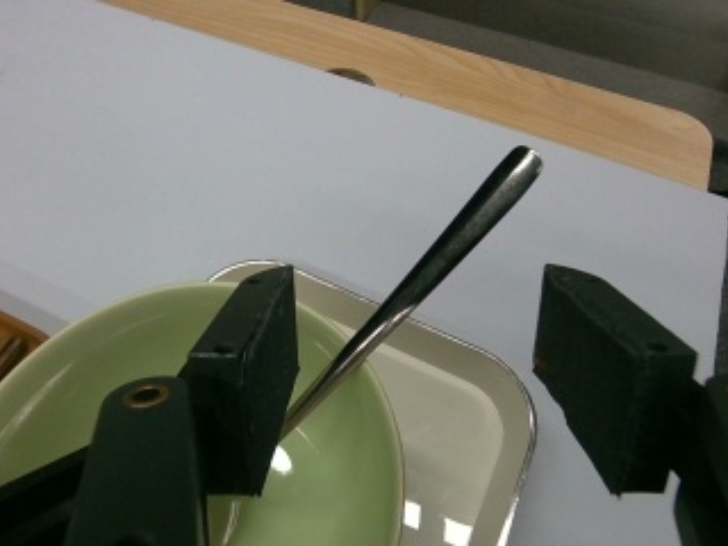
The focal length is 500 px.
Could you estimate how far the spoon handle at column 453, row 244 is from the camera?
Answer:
around 0.12m
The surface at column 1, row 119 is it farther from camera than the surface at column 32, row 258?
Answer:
yes
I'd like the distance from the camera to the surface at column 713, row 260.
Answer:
around 0.24m
